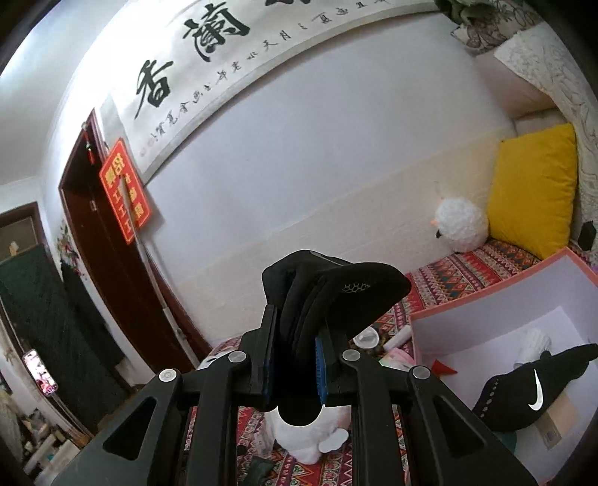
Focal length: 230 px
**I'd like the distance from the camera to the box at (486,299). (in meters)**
0.268 metres

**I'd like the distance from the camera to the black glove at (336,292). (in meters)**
0.101 metres

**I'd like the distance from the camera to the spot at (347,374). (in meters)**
0.072 metres

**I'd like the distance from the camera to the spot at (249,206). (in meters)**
0.832 metres

